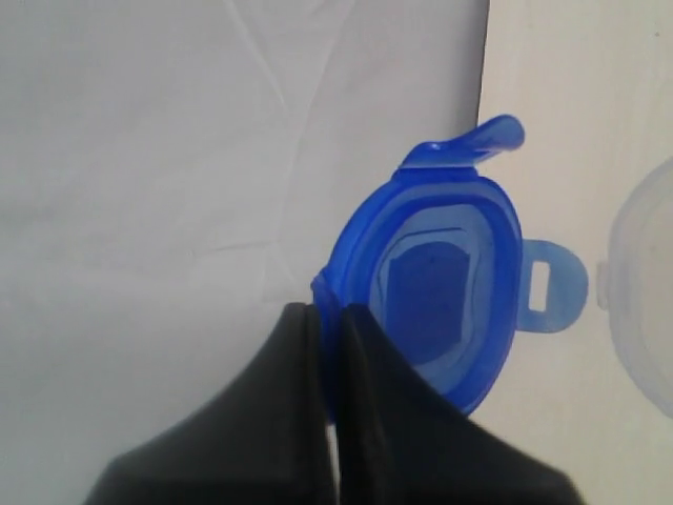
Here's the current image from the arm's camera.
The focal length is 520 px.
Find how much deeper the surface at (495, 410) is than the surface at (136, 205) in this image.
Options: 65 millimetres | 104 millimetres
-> 65 millimetres
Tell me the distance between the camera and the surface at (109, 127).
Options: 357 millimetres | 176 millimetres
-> 357 millimetres
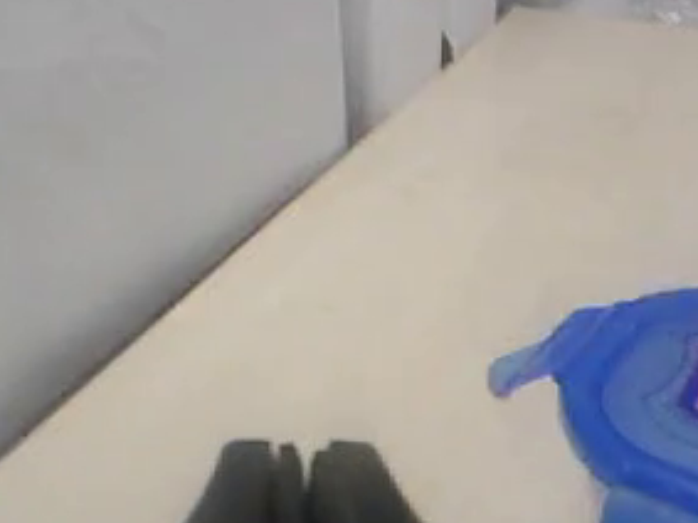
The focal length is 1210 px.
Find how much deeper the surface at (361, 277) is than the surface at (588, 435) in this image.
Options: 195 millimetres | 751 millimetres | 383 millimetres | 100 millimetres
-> 383 millimetres
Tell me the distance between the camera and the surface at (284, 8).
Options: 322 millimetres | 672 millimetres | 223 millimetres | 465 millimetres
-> 672 millimetres
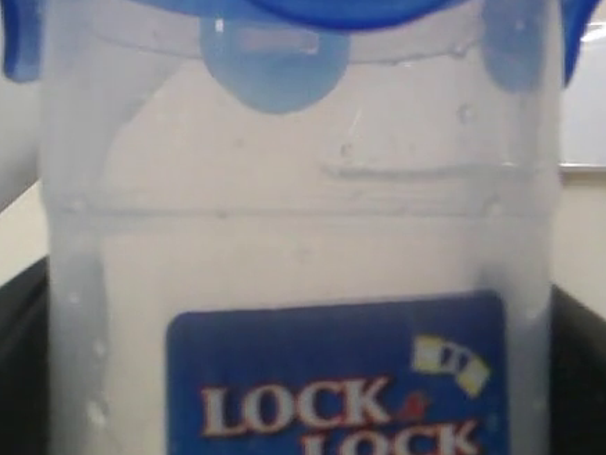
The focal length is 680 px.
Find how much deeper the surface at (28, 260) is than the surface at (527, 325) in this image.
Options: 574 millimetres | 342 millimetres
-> 342 millimetres
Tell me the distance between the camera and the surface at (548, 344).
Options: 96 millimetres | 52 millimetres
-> 96 millimetres
